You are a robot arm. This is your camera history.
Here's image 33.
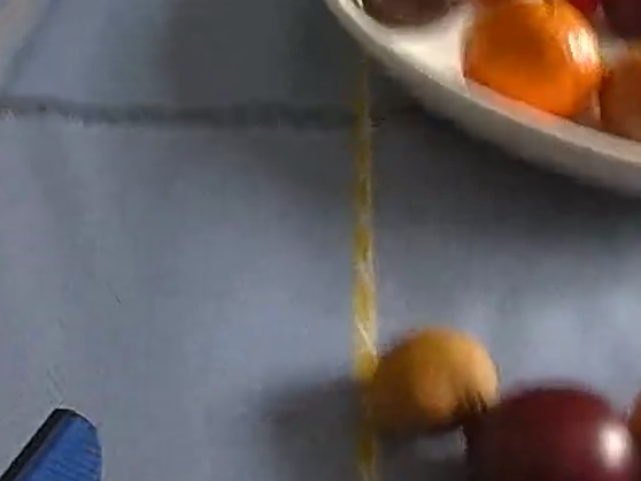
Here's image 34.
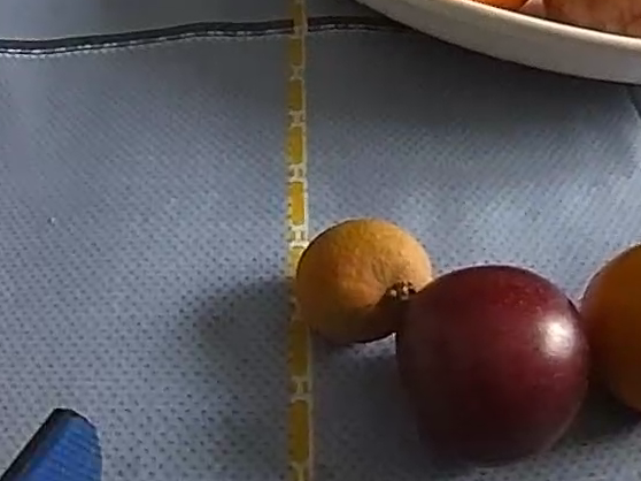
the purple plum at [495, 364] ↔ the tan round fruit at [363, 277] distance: 3.5 cm
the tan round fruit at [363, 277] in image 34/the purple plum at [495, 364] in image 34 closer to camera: The purple plum
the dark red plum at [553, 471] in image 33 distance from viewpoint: 13.2 cm
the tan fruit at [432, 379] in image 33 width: 3.2 cm
